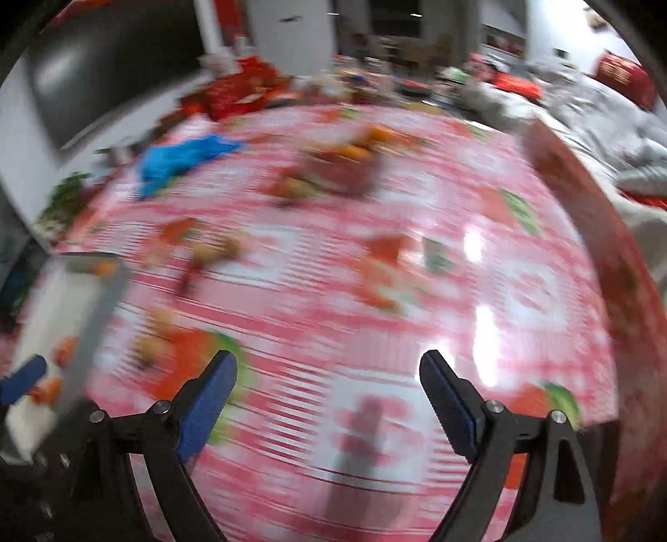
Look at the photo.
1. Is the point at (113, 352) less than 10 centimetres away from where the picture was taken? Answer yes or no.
No.
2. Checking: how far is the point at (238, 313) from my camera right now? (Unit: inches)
7.5 inches.
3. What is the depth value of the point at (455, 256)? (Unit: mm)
203 millimetres.
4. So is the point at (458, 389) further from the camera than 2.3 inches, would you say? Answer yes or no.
Yes.
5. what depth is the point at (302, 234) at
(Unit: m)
0.235 metres.
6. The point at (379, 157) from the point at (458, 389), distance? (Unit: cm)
22.4 centimetres.
